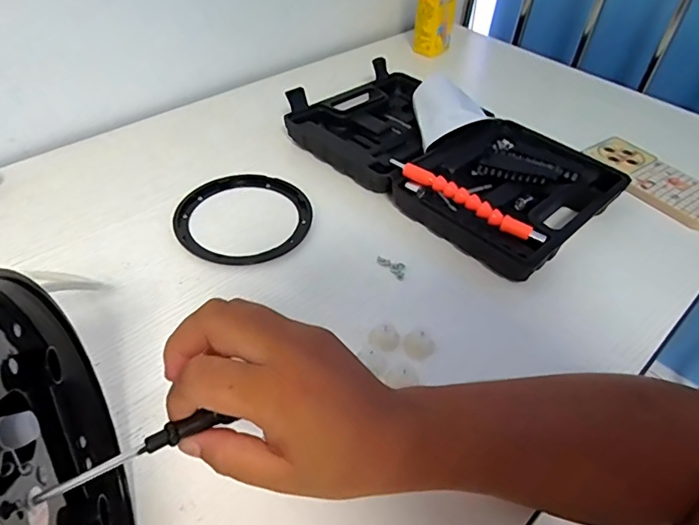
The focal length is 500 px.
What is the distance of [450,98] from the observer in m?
0.593

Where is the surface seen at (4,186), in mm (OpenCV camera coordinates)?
(-365, -80, 529)

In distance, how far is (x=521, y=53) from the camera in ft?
3.001

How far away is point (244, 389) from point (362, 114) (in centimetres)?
49.2

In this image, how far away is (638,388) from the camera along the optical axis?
1.018 ft

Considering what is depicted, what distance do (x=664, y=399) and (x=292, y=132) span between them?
45.7 cm

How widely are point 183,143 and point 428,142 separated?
298 millimetres

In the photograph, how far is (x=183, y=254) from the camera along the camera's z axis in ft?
1.520

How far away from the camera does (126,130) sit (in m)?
0.637

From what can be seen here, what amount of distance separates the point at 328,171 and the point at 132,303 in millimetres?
266

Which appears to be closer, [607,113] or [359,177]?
[359,177]

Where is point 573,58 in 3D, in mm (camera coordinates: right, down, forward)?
(407, -370, 906)

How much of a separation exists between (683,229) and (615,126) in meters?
0.421

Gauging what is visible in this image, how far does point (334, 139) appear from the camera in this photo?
0.561 meters

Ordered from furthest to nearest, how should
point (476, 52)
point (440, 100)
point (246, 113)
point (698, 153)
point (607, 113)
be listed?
point (476, 52)
point (607, 113)
point (698, 153)
point (246, 113)
point (440, 100)

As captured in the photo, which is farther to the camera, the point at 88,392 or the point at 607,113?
the point at 607,113

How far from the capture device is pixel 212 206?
517 mm

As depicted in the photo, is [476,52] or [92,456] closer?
[92,456]

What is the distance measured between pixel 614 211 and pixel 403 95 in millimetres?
310

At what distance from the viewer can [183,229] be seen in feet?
1.590

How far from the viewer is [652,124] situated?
825 mm

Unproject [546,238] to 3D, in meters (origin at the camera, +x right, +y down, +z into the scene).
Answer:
(0.183, -0.023, 0.464)

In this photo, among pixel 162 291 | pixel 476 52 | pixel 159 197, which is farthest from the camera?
pixel 476 52
